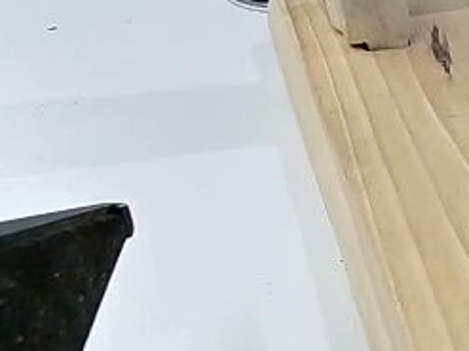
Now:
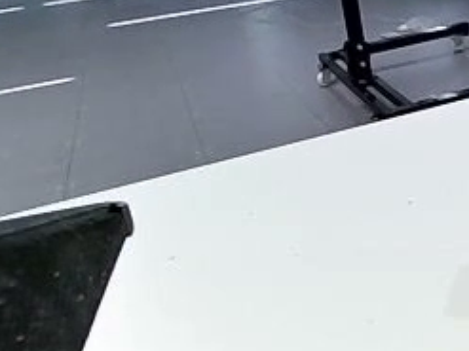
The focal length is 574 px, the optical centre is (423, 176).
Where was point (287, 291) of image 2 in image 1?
out of view
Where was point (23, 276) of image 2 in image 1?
on the gripper
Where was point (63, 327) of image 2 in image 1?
on the gripper
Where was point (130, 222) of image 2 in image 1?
on the gripper
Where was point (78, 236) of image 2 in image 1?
on the gripper
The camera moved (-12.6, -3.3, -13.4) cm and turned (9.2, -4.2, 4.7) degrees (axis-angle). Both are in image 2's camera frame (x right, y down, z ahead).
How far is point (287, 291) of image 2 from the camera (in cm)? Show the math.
Match in image 1: out of view, so can't triangulate
Depth ≈ 32.1 cm
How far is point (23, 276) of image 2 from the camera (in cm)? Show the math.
Match in image 1: it moves with the camera, so can't triangulate
Depth ≈ 7.2 cm
